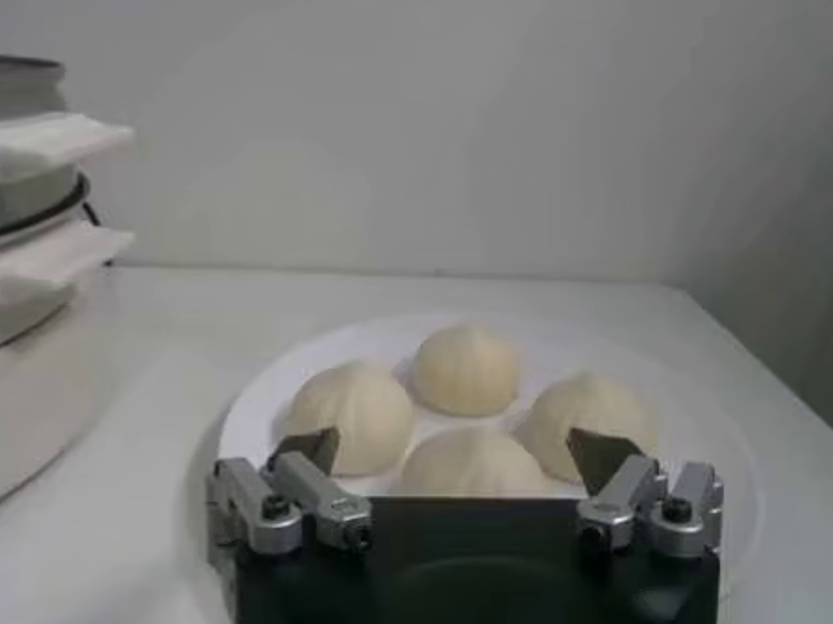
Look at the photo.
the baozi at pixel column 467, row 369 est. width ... 3.0 in
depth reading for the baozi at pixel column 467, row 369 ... 16.2 in
